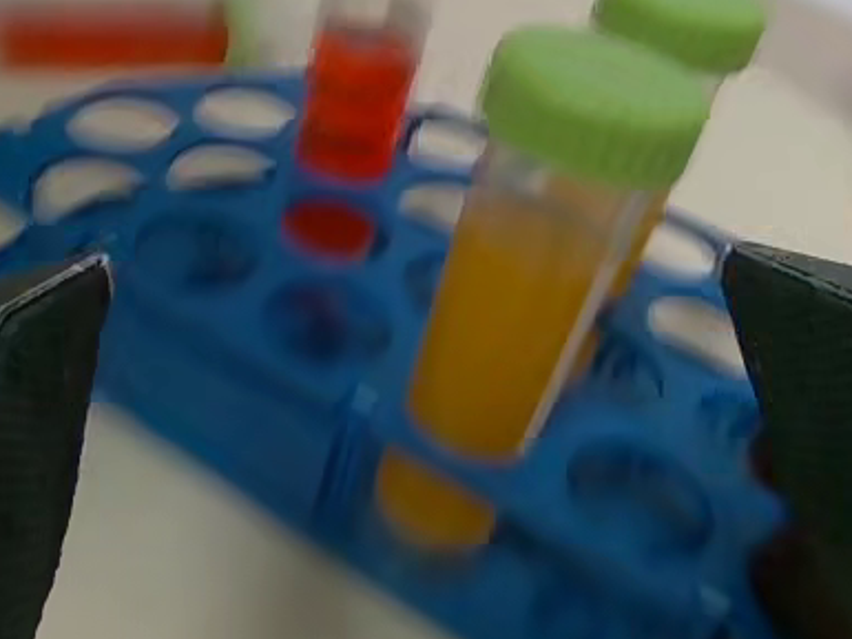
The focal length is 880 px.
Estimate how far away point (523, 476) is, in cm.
16.3
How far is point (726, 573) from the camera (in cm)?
15.4
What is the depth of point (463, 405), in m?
0.161
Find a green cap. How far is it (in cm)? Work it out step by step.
Location: (605, 113)
Edges: (491, 65), (693, 146)
Apparent span = √((693 - 491)² + (146 - 65)²) = 218 px
Real span ≈ 3.2 cm
Depth = focal length · real span / apparent span = 880 · 3.2 / 218 = 12.9 cm
